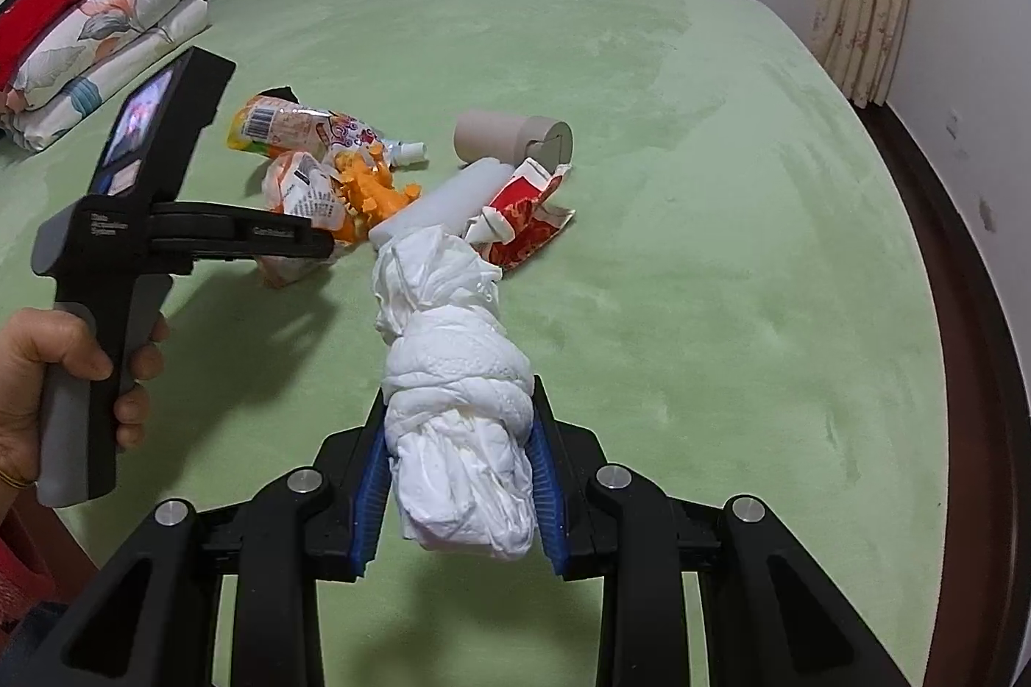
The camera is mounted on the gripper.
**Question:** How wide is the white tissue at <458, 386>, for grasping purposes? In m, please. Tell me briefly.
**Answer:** Probably around 0.035 metres.

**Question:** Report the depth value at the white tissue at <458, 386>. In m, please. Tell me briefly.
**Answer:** Depth: 0.095 metres.

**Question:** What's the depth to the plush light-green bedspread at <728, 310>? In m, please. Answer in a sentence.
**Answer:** I'd say 0.223 metres.

